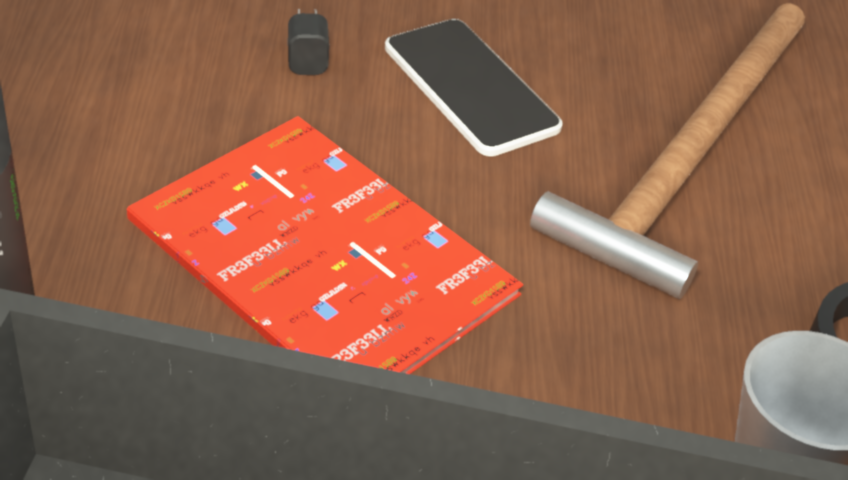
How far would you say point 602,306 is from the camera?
0.878m

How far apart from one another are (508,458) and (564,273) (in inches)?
9.50

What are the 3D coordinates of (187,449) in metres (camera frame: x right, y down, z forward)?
(-0.125, 0.111, 0.724)

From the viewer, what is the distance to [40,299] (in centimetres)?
68.0

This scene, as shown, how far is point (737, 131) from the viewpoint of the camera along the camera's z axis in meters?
1.019

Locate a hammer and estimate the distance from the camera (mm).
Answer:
(667,174), 938 mm

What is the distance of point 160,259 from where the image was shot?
0.873 m

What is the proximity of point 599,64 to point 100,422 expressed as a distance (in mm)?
515

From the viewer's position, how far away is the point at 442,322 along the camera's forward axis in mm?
842

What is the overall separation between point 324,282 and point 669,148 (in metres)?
0.273

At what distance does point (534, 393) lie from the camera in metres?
0.821

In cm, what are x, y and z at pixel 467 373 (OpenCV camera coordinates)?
(2.6, 8.1, 82.7)

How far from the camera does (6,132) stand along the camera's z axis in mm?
692

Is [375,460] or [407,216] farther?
[407,216]

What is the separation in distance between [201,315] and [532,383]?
0.680 ft

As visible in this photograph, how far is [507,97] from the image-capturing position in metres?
1.011

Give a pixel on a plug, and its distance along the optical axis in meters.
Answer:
(308, 44), 1.000 meters

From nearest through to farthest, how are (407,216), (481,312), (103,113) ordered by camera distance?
(481,312)
(407,216)
(103,113)

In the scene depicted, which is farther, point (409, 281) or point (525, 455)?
point (409, 281)
